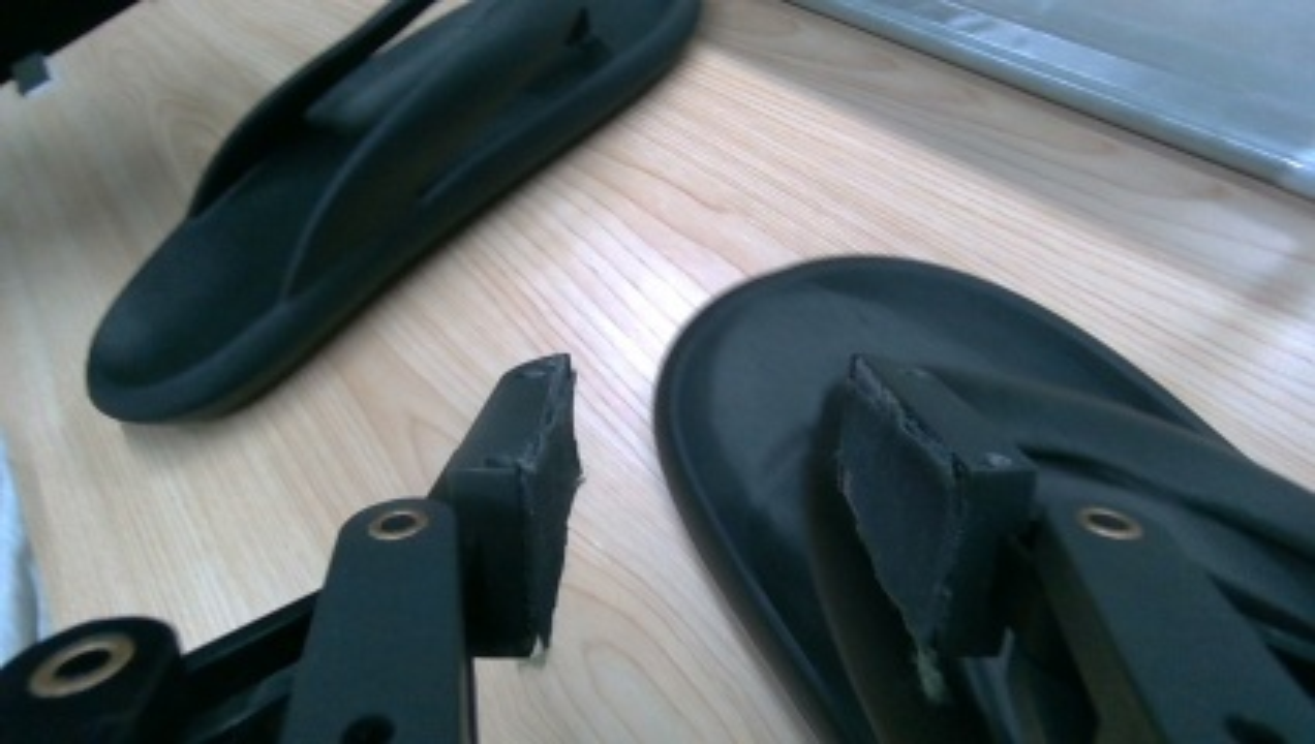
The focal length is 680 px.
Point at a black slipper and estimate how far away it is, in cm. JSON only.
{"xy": [398, 131], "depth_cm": 22.4}
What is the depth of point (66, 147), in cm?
37.7
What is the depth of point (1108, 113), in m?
0.22
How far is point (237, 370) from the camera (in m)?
0.23
